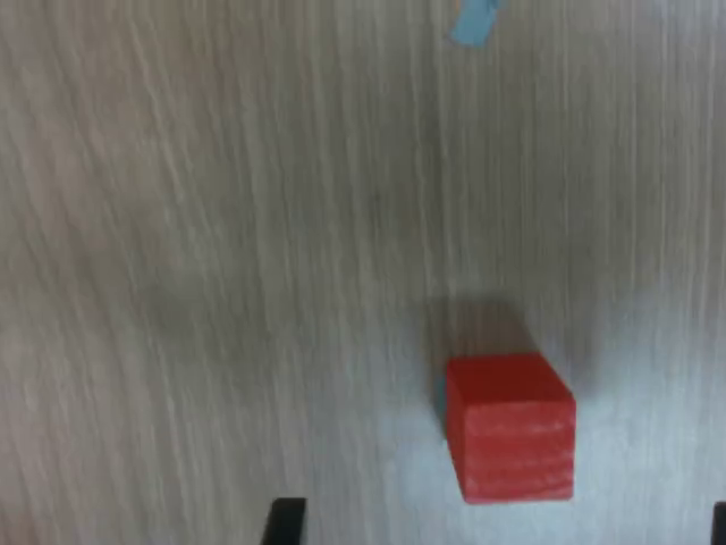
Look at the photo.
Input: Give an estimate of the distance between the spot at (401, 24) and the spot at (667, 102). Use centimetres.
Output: Roughly 6.4 centimetres.
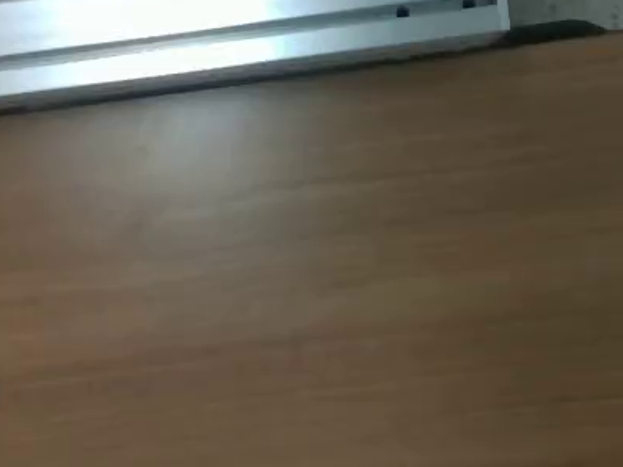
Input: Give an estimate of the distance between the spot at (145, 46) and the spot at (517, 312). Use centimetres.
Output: Roughly 23.0 centimetres.
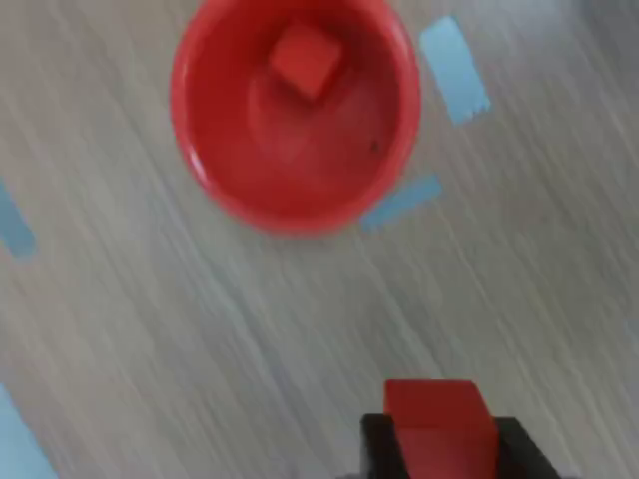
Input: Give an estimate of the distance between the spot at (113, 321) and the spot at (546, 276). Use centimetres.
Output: Roughly 23.5 centimetres.
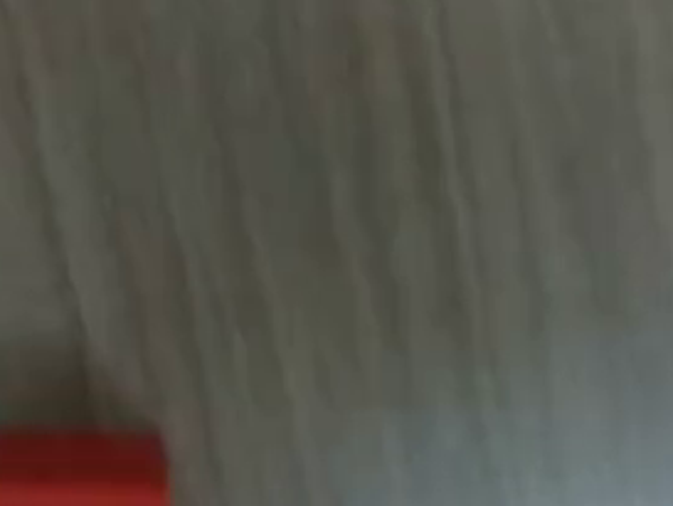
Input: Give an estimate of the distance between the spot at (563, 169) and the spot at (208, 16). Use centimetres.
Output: Roughly 5.4 centimetres.
